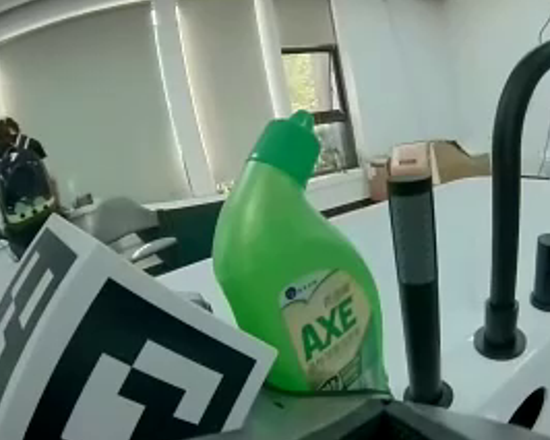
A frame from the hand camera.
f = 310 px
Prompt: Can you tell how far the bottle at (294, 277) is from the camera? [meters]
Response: Around 0.14 meters.

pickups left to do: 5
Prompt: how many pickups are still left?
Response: 5 pickups

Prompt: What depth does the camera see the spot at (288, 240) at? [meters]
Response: Around 0.14 meters.

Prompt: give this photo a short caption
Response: green axe bottle near a black faucet

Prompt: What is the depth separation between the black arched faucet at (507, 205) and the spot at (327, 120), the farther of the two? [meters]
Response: Around 3.30 meters.

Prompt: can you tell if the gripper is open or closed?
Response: can't tell, the jaws aren't clearly visible

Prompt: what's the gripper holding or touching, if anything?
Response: maybe the green bottle, contact isn't clear

